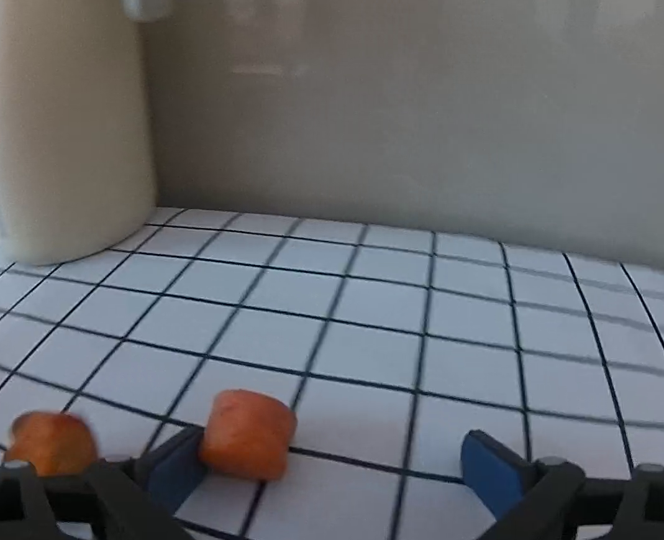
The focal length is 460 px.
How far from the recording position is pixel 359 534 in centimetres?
13.0

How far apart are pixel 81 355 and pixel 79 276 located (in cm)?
8.2

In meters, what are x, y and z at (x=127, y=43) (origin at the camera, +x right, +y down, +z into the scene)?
(-0.132, -0.152, 0.257)

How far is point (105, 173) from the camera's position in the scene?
0.272m

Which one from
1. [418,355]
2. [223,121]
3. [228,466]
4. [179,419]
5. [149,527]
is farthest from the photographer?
[223,121]

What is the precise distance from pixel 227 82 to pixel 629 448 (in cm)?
33.0

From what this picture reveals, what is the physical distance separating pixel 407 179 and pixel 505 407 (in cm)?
18.7

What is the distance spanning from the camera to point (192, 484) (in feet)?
0.399

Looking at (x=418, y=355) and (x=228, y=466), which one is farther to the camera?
(x=418, y=355)

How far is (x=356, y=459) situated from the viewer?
0.157m

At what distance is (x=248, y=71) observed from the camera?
12.06 inches

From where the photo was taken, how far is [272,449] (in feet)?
0.413

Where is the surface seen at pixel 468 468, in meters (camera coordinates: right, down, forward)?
(0.045, 0.064, 0.136)

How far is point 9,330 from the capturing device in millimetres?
219

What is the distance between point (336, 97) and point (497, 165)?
0.118 meters

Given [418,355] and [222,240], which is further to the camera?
[222,240]

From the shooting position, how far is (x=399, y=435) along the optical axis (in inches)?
6.55

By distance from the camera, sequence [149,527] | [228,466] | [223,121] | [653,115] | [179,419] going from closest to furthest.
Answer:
1. [149,527]
2. [228,466]
3. [179,419]
4. [653,115]
5. [223,121]

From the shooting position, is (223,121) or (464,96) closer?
(464,96)

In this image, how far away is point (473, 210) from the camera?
317mm

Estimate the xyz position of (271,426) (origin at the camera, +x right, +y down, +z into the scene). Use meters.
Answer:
(-0.018, 0.045, 0.129)

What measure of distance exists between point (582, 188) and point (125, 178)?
0.311 meters

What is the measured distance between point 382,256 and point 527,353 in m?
0.111
